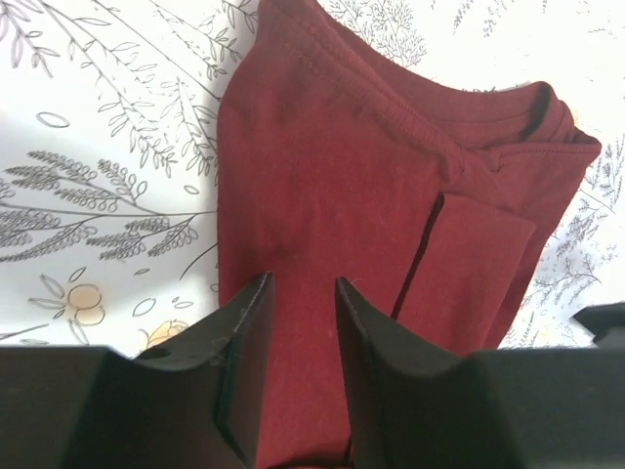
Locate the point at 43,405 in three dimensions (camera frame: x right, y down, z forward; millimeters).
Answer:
(-21, 14, 31)

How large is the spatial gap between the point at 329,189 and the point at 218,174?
0.170ft

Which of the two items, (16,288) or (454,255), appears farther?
(454,255)

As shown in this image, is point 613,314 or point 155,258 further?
point 613,314

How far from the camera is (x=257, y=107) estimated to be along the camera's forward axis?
0.453 feet

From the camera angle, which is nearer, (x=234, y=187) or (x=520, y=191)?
(x=234, y=187)

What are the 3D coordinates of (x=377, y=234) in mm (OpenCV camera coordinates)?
(36, -2, 192)

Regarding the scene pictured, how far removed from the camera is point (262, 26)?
13.1 centimetres

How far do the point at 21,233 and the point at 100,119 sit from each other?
0.044m

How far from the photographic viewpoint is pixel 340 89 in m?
0.153

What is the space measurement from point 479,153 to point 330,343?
130 mm

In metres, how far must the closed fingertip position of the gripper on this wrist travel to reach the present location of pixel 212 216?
0.044

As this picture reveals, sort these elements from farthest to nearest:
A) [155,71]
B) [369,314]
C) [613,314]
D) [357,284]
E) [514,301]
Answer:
[514,301], [613,314], [357,284], [155,71], [369,314]

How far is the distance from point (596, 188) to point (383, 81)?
9.39 inches

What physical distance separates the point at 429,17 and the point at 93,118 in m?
0.143

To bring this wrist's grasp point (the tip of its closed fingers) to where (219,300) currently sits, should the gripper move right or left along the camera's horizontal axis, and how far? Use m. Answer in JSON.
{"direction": "left", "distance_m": 0.034}

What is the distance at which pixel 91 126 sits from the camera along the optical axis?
0.391 feet

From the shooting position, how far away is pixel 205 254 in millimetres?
154

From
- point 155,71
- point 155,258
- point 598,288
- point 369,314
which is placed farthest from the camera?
point 598,288

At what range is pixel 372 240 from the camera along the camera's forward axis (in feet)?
0.629

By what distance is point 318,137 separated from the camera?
0.158 meters

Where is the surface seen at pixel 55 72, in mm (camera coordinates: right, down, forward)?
(-73, -48, 110)

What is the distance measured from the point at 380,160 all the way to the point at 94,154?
0.383ft

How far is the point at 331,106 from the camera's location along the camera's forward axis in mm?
155

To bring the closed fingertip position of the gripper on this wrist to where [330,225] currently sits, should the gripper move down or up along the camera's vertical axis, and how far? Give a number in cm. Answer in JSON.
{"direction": "up", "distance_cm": 2.4}

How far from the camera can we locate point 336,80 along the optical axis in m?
0.151

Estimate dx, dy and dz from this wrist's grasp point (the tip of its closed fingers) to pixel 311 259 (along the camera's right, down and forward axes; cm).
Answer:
(0.4, -0.8, 2.8)
